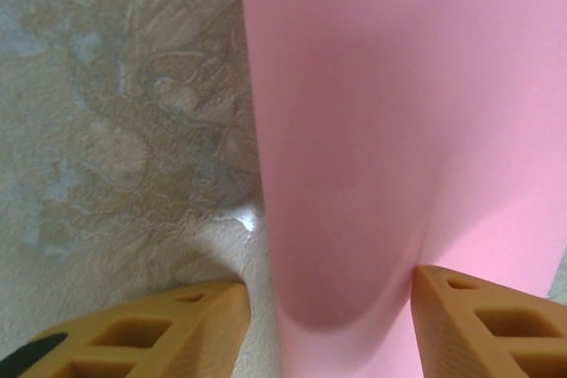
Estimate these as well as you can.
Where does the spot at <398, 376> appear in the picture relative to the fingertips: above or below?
below
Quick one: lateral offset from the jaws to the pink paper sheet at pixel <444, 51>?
0.020 metres to the right
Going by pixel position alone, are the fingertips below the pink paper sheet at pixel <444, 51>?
yes
